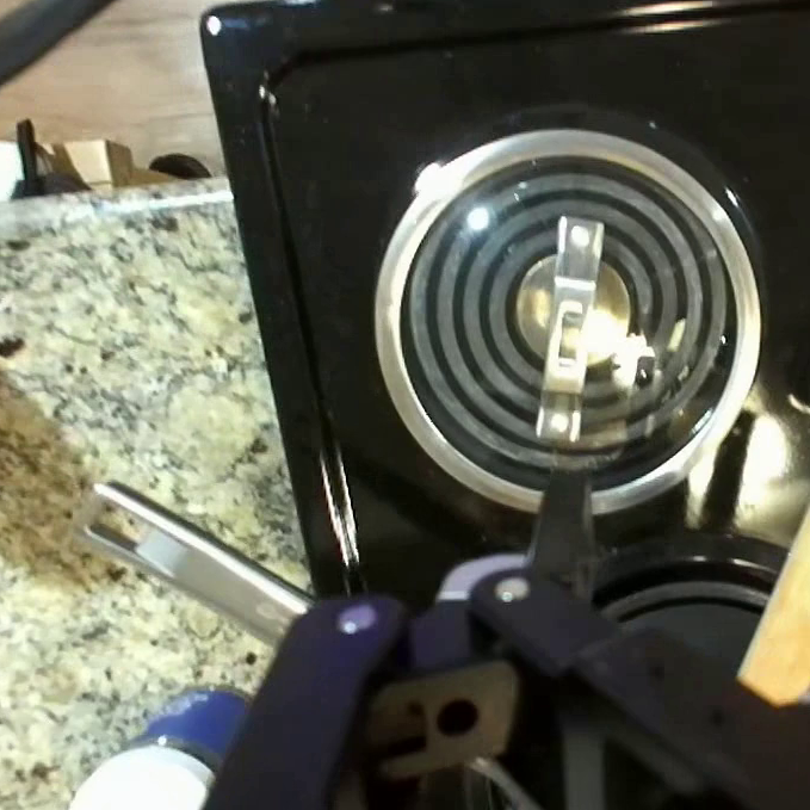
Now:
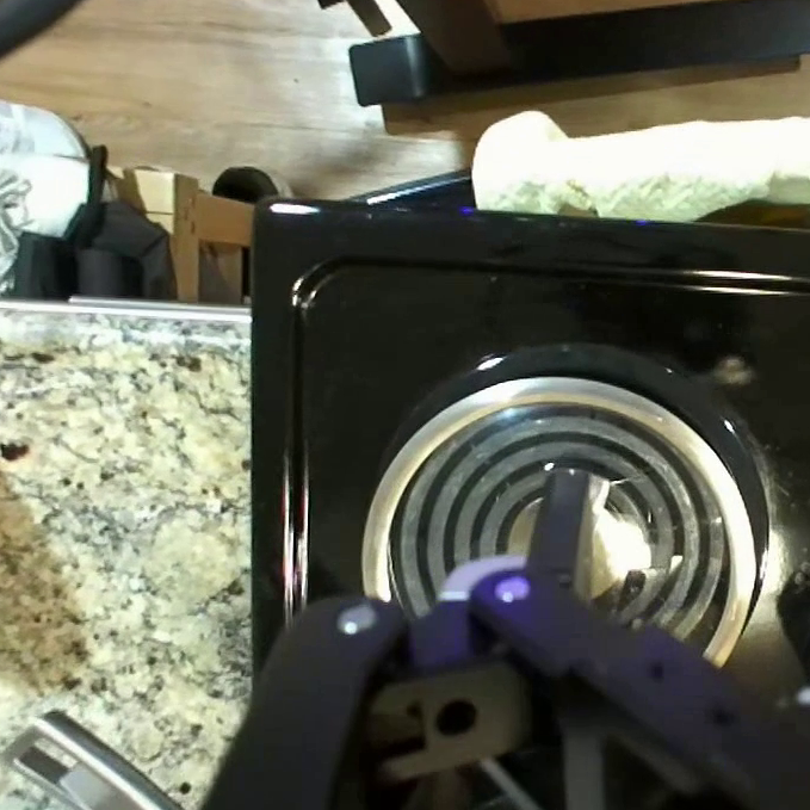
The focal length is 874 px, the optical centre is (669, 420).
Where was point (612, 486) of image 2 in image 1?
[605, 232]
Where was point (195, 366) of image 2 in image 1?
[172, 227]
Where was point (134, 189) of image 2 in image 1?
[67, 163]
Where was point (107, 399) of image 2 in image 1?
[92, 275]
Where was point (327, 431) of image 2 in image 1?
[317, 238]
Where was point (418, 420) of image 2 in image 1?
[403, 209]
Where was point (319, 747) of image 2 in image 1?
on the gripper
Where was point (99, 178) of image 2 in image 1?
[30, 152]
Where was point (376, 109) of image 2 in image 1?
hidden
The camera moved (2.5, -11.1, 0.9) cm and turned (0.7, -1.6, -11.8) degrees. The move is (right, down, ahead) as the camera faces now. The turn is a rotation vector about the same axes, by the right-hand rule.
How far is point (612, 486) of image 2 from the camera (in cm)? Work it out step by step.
Same point in image 1: (605, 232)
Lens distortion: small
With the camera's turn undone = (605, 232) rotated by (-0.7, 1.6, 11.8) degrees = (668, 237)
Shift in y = 237 − 486 = -249 px
Pixels from centre = 237 − 420 = -183 px
Depth = (focal length × move down − pixels from centre × move ahead) / shift = (874 × (-11.1) − (-183) × 0.9) / (-249) = (-9701.4 − (-164.7)) / (-249) = -9536.7 / (-249) = 38.3 cm
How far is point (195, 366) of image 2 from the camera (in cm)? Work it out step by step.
Same point in image 1: (172, 227)
Lens distortion: small
With the camera's turn undone = (172, 227) rotated by (-0.7, 1.6, 11.8) degrees = (253, 148)
Shift in y = 148 − 366 = -218 px
Pixels from centre = 148 − 420 = -272 px
Depth = (focal length × move down − pixels from centre × move ahead) / shift = (874 × (-11.1) − (-272) × 0.9) / (-218) = (-9701.4 − (-244.8)) / (-218) = -9456.6 / (-218) = 43.4 cm
